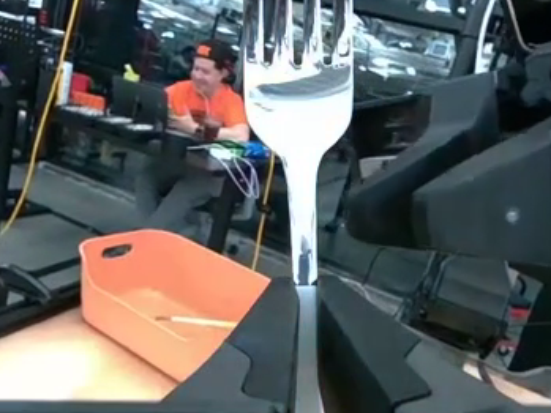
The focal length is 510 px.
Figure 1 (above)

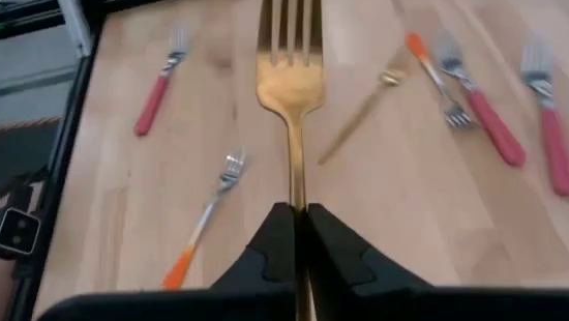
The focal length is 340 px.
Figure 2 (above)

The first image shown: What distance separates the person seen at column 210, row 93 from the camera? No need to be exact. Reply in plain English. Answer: The scene depth at the person seen at column 210, row 93 is 263cm.
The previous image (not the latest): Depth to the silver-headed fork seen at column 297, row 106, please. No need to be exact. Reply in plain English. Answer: The photo places the silver-headed fork seen at column 297, row 106 at a depth of 11cm.
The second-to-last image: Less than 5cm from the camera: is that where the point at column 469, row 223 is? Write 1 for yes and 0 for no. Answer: 0
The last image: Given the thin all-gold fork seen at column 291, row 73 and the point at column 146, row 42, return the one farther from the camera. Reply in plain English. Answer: Of the two, the thin all-gold fork seen at column 291, row 73 and the point at column 146, row 42, the farther is the point at column 146, row 42.
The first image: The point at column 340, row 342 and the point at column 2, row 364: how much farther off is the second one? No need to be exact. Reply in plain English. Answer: The distance from the camera to the point at column 2, row 364 exceeds that to the point at column 340, row 342 by 34cm.
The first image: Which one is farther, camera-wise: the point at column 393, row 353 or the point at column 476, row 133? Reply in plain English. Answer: Between the point at column 476, row 133 and the point at column 393, row 353, the one that lies farther from the camera is the point at column 476, row 133.
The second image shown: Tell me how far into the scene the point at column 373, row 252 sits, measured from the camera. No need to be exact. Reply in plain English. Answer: The point at column 373, row 252 is at a depth of 7cm.
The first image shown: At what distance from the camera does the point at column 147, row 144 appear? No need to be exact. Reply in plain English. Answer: Along the camera's viewing axis, the point at column 147, row 144 is 209cm out.
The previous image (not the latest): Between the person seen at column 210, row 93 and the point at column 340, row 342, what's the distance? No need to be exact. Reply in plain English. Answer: The real-world distance between the person seen at column 210, row 93 and the point at column 340, row 342 is approximately 264cm.
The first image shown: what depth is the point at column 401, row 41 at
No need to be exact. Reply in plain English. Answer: Measured from the camera, the point at column 401, row 41 is 337cm away.
